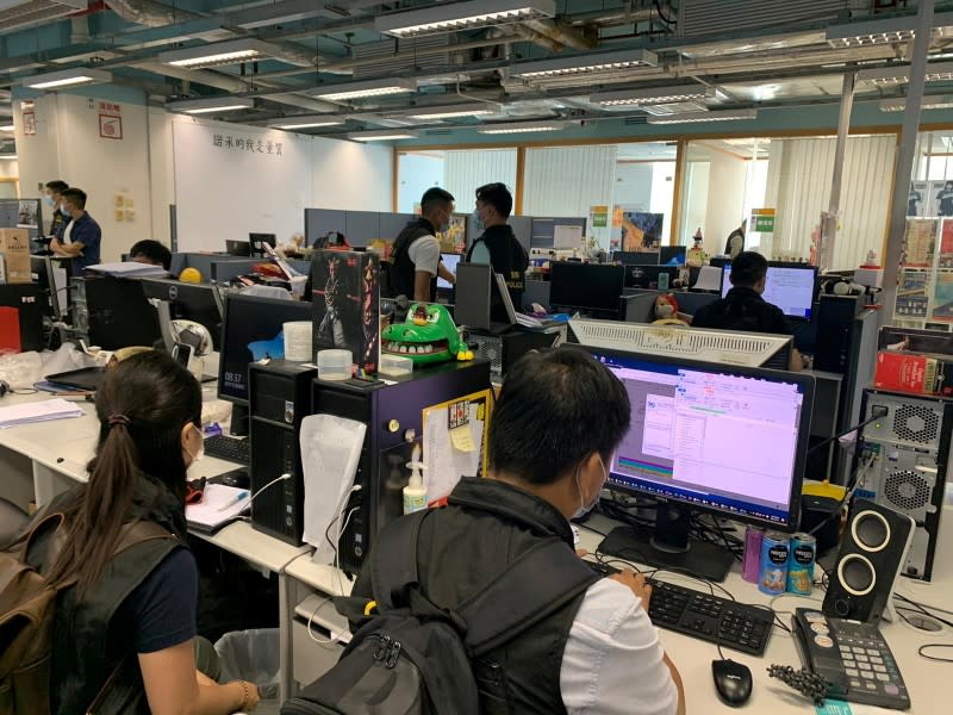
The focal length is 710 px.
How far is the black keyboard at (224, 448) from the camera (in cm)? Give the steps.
Edges: (203, 447), (249, 451)
Physical size ≈ 14.8 cm
Size in pixels = sqrt((249 - 203)^2 + (451 - 447)^2) = 46 px
Depth = focal length * physical size / size in pixels = 710 * 14.8 / 46 = 228.4 cm
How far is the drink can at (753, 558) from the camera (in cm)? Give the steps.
Edges: (755, 526), (749, 582)
Physical size ≈ 12.3 cm
Size in pixels = sqrt((755 - 749)^2 + (582 - 526)^2) = 56 px
Depth = focal length * physical size / size in pixels = 710 * 12.3 / 56 = 155.9 cm
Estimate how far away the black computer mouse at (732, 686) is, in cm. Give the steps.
Edges: (732, 659), (732, 707)
Physical size ≈ 7.9 cm
Size in pixels = 707 - 659 = 48 px
Depth = focal length * physical size / size in pixels = 710 * 7.9 / 48 = 116.9 cm
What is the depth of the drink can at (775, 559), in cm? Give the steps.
Edges: (777, 533), (771, 595)
Physical size ≈ 13.1 cm
Size in pixels = sqrt((777 - 771)^2 + (595 - 533)^2) = 62 px
Depth = focal length * physical size / size in pixels = 710 * 13.1 / 62 = 150.0 cm
